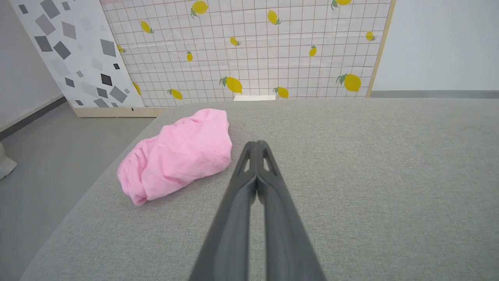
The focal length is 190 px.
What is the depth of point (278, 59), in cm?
89.4
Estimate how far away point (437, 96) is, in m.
1.07
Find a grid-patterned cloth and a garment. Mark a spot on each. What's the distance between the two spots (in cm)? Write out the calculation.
Grid-patterned cloth: pixel (269, 63), depth ~ 90.8 cm
Garment: pixel (184, 155), depth ~ 24.8 cm
Gap across the image ~ 40.6 cm
Depth gap = 90.8 - 24.8 = 66.0 cm
Total distance = sqrt(gap across the image**2 + depth gap**2) = sqrt(40.6**2 + 66.0**2) = 77.5 cm
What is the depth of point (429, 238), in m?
0.20
